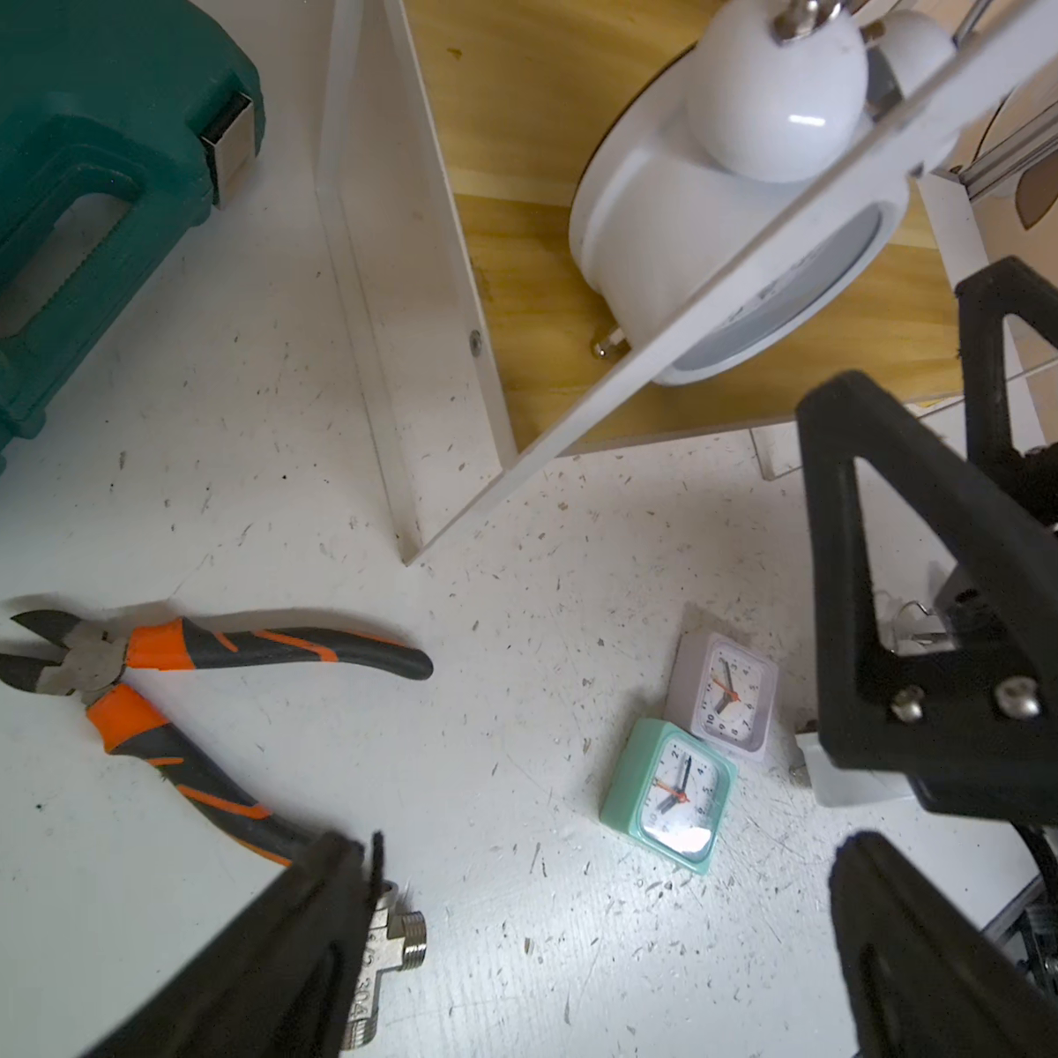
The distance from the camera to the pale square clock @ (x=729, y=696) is 35.9 cm.
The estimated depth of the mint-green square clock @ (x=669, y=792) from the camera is 31.7 cm.
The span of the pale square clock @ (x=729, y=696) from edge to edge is 6.9 cm.
